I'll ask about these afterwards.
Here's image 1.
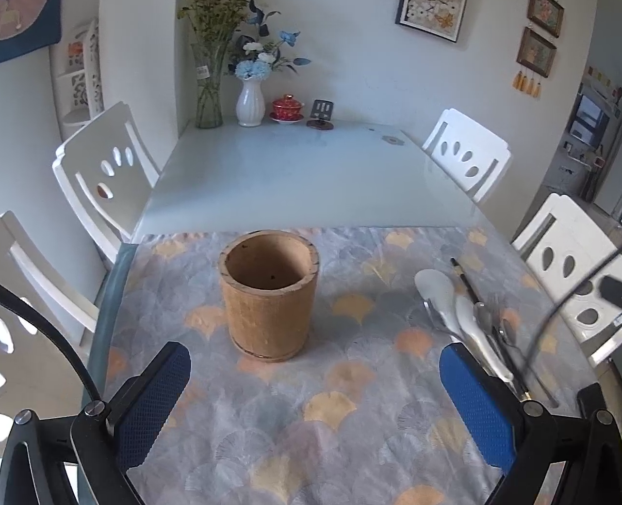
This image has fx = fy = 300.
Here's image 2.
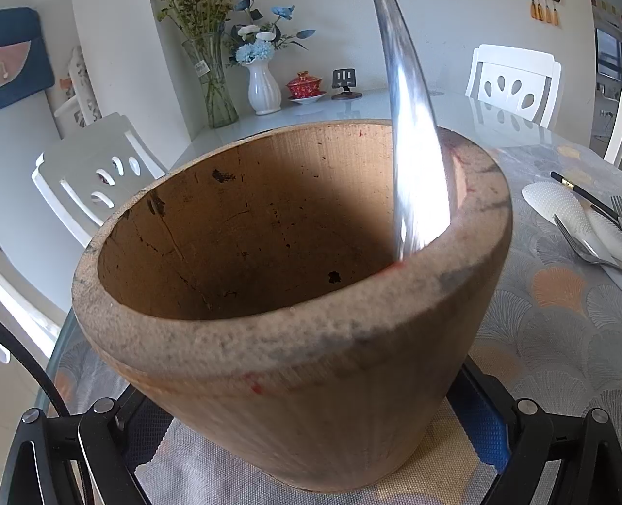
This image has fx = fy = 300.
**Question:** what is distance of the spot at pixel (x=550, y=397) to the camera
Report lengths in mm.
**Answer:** 109

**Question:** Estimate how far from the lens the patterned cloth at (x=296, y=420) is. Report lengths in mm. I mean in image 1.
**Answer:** 282

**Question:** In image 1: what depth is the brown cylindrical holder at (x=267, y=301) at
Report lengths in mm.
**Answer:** 257

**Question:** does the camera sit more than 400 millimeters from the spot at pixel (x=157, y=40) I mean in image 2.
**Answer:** Yes.

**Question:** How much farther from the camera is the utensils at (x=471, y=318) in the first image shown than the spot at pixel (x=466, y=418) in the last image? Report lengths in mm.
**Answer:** 327

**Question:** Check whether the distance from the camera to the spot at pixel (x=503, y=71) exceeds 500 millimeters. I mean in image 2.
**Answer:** Yes.

